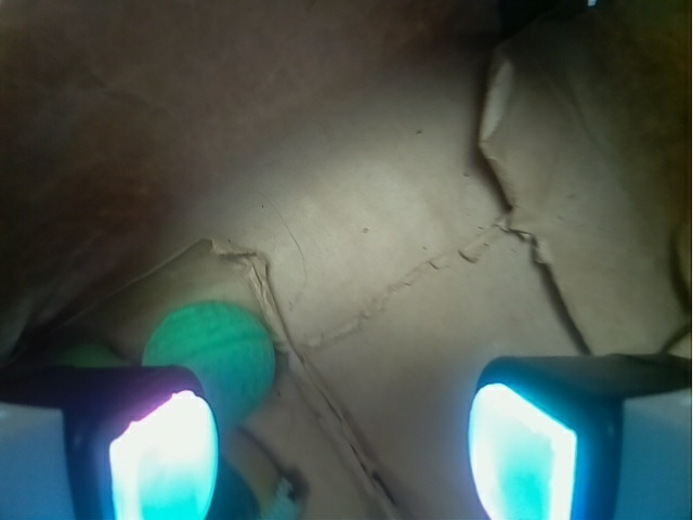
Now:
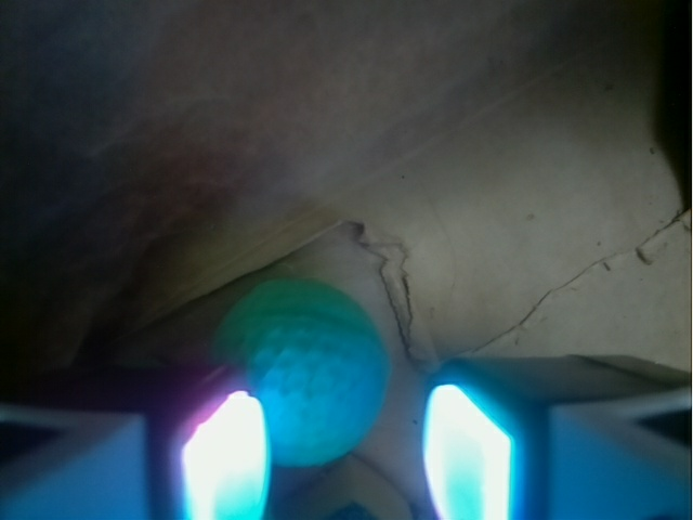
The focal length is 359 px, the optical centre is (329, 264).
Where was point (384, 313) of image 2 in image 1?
[250, 310]
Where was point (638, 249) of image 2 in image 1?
[461, 251]
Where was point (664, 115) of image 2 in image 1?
[478, 144]
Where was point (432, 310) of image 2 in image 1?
[289, 306]
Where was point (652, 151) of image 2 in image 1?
[465, 174]
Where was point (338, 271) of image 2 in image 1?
[212, 277]
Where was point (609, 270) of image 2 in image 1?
[436, 268]
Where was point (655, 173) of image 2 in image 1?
[472, 190]
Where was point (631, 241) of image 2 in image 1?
[453, 244]
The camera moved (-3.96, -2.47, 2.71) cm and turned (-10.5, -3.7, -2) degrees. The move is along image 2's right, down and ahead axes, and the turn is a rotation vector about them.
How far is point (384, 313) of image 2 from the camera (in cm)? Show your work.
In image 1: (250, 310)
Lens distortion: small
Without the rotation = (250, 310) rotated by (10.5, 3.7, 2) degrees = (274, 241)
Disparity in x = 274 - 384 = -110 px
Pixels from centre = 274 - 329 = -55 px
Depth = (focal length * move right - pixels from centre * move ahead) / disparity = (359 * (-3.96) - (-55) * 2.71) / (-110) = (-1421.64 - (-149.05)) / (-110) = -1272.59 / (-110) = 11.6 cm
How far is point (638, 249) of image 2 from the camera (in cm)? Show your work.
In image 1: (461, 251)
Lens distortion: too large to triangulate
Estimated depth ≈ 11.2 cm
